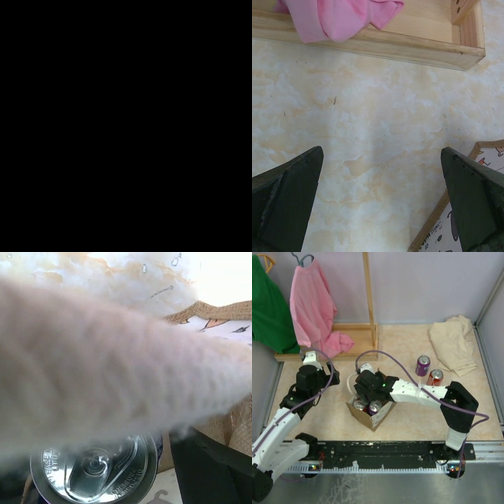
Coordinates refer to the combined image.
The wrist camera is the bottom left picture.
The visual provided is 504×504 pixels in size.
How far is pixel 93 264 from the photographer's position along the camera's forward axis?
0.671 feet

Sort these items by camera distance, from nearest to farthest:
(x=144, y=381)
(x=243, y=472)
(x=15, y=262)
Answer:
(x=243, y=472)
(x=144, y=381)
(x=15, y=262)

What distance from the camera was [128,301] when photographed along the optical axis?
0.21m

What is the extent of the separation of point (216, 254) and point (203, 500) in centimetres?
18.6

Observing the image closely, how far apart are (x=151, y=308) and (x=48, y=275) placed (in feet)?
0.28

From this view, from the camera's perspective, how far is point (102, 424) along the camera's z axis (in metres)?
0.10

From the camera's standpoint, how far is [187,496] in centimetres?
11.3

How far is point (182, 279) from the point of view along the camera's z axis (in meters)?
0.21

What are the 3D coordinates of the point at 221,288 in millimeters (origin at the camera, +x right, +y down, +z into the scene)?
(75, -70, 217)

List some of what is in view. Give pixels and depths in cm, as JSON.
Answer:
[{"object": "blurred pale bag handle", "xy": [62, 360], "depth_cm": 8.4}]

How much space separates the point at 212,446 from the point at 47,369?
69mm

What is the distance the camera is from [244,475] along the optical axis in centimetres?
7.5

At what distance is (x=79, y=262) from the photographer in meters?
0.20

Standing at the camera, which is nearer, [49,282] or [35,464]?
[35,464]

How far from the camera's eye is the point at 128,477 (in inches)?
4.52

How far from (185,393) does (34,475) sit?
7.4 centimetres

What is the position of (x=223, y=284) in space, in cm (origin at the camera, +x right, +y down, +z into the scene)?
(7.6, -7.4, 21.6)

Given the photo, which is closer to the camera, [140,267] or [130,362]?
[130,362]
